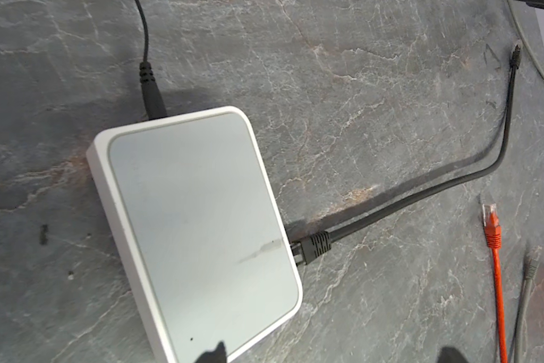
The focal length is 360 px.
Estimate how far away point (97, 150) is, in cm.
14.0
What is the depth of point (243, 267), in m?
0.171
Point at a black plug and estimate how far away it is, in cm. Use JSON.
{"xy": [312, 247], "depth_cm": 20.8}
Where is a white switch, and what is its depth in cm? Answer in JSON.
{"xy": [194, 229], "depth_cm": 15.9}
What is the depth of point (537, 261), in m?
0.430
